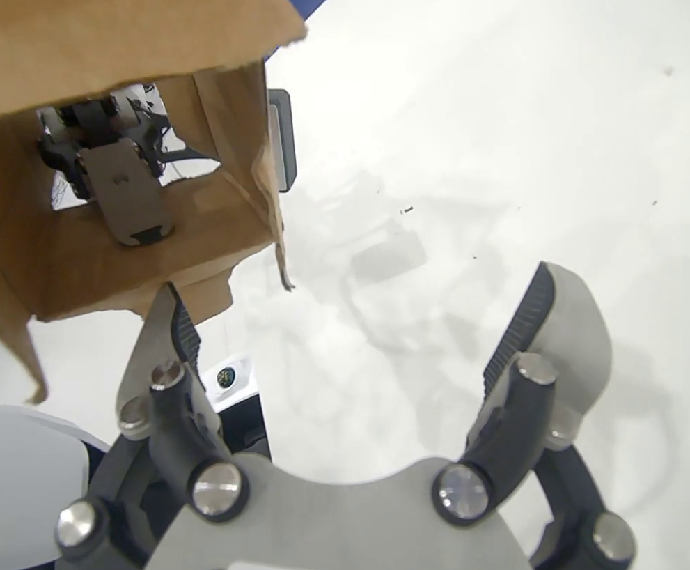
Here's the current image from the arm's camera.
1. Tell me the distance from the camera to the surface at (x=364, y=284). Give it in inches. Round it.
12
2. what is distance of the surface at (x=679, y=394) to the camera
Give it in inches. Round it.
7
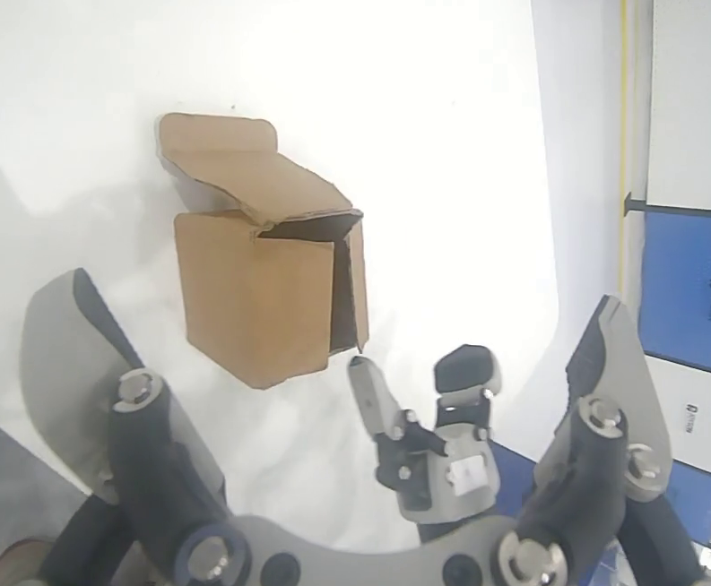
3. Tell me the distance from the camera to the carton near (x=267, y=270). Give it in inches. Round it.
8
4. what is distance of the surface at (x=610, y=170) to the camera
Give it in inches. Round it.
108
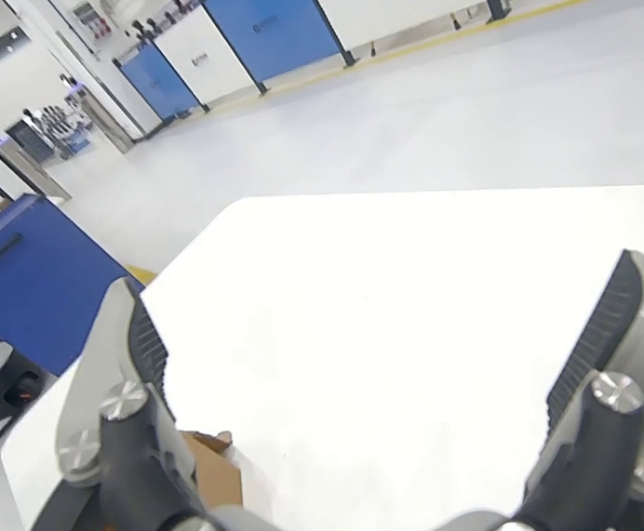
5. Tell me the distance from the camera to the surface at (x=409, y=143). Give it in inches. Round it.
90
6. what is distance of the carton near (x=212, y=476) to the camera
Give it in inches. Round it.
15
